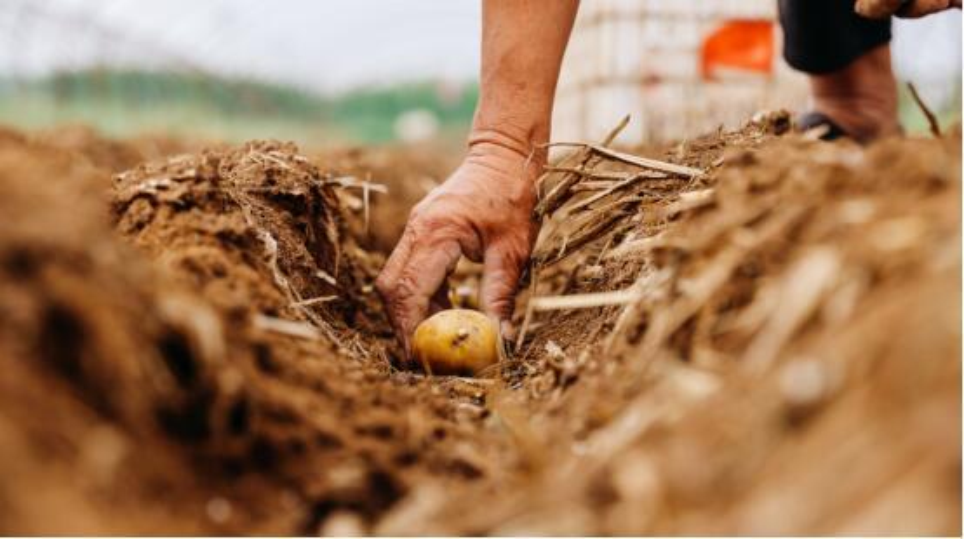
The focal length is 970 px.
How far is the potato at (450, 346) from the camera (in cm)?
234.8
